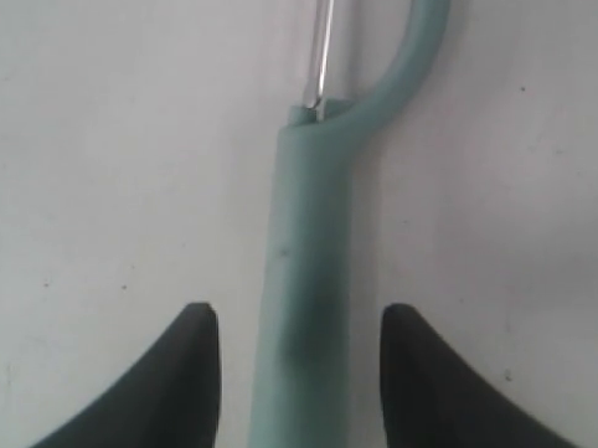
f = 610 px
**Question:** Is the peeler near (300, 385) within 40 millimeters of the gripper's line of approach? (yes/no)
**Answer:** Yes.

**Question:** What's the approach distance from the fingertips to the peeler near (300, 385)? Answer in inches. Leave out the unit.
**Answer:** 0.5

